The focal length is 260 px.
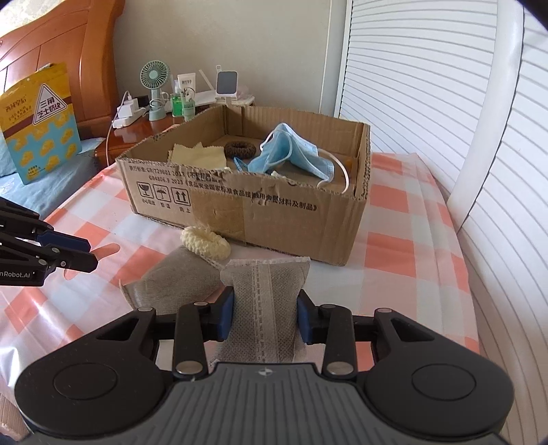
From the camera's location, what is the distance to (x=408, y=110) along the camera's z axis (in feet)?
1.507

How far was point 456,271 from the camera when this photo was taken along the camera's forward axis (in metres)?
0.217

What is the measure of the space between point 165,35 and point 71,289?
0.948m

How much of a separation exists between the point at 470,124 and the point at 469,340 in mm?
332

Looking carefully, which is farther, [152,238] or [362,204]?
[152,238]

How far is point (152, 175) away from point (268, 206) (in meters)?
0.117

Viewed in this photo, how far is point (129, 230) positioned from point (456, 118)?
1.705 feet

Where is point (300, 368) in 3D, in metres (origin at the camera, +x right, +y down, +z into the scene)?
(0.009, 0.036, 0.061)

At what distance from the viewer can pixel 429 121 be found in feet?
1.283

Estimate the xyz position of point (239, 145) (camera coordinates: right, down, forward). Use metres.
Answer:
(-0.041, -0.132, 0.363)

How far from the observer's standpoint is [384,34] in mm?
465

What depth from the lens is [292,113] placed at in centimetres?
37.4

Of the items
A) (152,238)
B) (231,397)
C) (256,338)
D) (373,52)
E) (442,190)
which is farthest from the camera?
(373,52)

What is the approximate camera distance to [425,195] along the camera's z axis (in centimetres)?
32.5

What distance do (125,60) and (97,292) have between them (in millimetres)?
980

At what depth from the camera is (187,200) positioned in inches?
9.02

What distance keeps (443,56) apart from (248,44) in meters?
0.703

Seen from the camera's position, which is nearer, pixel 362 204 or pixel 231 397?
pixel 231 397

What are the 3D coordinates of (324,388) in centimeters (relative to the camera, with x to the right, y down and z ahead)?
(1.4, 3.8, 5.3)

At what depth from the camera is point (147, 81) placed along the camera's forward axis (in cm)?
64.9

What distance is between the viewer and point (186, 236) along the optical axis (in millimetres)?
218

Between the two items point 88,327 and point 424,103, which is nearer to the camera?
point 88,327

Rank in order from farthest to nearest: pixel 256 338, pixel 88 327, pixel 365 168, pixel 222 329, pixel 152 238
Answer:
pixel 152 238
pixel 365 168
pixel 88 327
pixel 256 338
pixel 222 329
